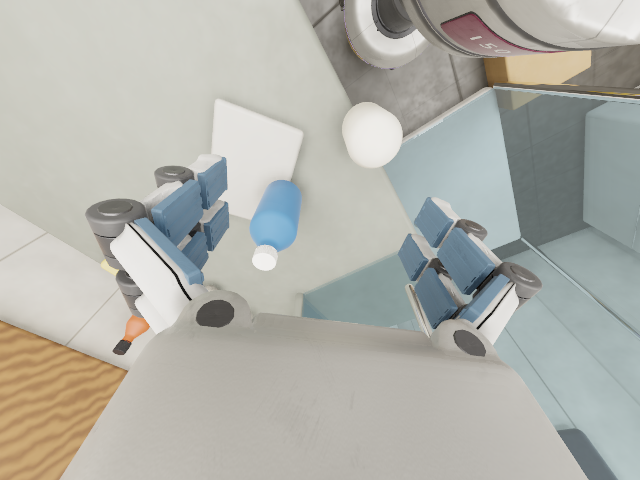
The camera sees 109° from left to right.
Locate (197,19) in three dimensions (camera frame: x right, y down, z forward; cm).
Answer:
(-22.6, -40.8, 42.0)

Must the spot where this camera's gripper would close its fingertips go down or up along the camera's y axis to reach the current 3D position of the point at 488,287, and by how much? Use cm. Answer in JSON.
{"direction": "down", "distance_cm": 3.5}

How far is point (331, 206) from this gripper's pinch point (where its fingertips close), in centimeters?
51.0

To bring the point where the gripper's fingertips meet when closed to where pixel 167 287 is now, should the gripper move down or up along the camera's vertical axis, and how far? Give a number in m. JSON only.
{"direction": "down", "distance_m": 0.030}

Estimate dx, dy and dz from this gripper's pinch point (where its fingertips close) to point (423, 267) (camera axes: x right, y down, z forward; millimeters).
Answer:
(61, 35, -9)

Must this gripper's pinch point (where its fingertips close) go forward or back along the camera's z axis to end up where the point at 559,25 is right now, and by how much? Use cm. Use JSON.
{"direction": "forward", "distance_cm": 4.3}

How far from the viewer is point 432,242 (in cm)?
12.8

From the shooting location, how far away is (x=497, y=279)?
3.33 inches

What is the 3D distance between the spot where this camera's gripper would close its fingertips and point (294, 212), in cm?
35.1

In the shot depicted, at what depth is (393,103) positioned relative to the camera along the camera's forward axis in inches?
50.13

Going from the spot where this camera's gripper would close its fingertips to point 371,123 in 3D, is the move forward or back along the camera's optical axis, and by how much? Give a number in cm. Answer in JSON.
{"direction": "forward", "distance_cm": 22.9}

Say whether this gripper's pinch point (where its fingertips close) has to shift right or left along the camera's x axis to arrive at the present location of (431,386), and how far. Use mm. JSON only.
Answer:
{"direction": "right", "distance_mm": 20}

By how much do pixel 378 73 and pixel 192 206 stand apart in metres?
1.438

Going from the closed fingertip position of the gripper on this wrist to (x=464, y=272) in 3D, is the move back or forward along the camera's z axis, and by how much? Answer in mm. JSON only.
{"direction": "back", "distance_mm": 45}

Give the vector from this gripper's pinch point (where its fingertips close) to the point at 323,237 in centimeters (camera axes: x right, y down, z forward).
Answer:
(0.9, 1.0, 56.9)

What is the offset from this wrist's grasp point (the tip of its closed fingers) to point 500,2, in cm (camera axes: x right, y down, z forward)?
(16.3, -19.9, 6.0)

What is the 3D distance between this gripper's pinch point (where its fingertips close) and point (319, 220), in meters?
0.533

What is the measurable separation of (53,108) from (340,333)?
815 mm

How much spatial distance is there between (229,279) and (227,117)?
1.796 feet

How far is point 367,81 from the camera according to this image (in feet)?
3.981
